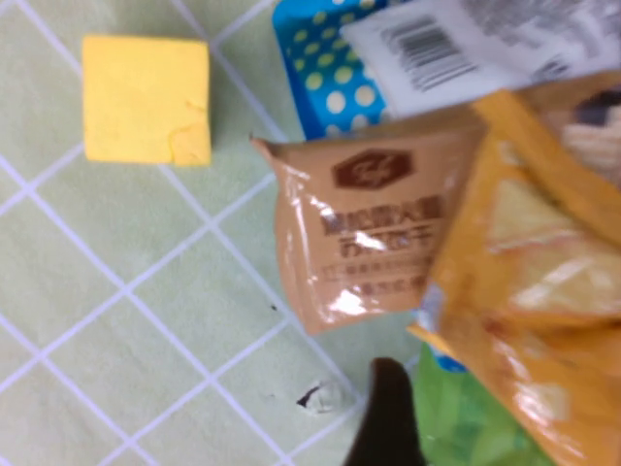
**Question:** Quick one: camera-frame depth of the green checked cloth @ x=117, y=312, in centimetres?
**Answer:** It's about 21.6 centimetres away.

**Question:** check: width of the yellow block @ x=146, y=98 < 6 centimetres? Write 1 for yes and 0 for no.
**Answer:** 1

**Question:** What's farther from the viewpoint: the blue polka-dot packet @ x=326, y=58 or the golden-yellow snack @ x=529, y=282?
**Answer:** The farther one is the blue polka-dot packet.

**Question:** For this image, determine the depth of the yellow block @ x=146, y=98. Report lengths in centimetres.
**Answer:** It's about 16.9 centimetres away.

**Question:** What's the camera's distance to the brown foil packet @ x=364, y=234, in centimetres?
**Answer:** Close to 15.5 centimetres.

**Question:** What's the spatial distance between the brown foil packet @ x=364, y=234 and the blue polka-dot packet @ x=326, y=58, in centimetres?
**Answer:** Approximately 6.0 centimetres.

